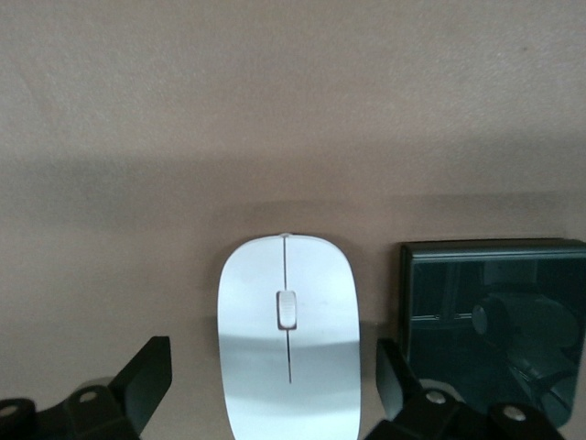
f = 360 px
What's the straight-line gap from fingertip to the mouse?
3.8 cm
